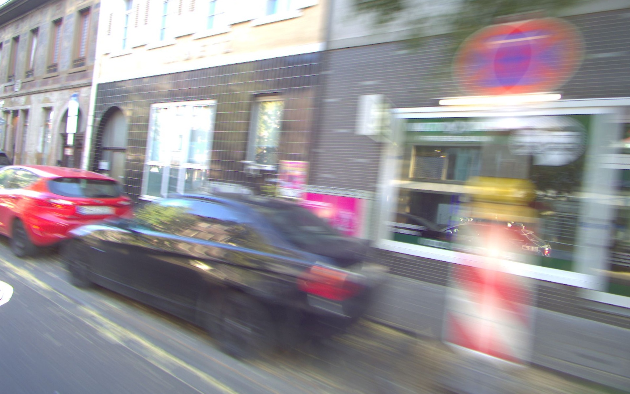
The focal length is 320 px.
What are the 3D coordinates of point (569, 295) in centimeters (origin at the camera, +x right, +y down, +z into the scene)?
(381, 129, 488)

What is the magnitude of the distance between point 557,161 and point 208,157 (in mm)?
7879

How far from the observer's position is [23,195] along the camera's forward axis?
5.30 meters

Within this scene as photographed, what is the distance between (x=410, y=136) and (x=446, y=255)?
224 centimetres

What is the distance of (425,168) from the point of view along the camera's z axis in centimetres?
1344

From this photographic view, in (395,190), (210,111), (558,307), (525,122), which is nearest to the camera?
(525,122)

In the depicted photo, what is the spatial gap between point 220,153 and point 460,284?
6586mm

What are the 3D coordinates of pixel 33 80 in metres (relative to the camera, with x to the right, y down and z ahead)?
(-13.47, -5.75, 15.41)

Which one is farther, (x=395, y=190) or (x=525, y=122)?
(x=395, y=190)

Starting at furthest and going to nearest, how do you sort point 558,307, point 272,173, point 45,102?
point 45,102 > point 272,173 > point 558,307

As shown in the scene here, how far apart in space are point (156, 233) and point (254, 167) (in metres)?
4.42

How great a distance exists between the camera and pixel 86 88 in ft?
42.1

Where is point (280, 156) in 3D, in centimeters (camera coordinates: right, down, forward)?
(-87, -113, 780)

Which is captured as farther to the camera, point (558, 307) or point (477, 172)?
point (477, 172)

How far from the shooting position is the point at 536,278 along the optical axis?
5119 mm

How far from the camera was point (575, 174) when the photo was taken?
29.0ft

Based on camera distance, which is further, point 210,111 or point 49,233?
point 210,111

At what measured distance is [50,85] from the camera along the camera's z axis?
571 inches

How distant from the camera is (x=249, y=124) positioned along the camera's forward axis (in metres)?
8.42

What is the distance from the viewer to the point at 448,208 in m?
10.5

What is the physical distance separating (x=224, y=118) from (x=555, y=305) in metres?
8.15

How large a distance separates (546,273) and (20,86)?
73.7 ft

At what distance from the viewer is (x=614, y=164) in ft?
16.6
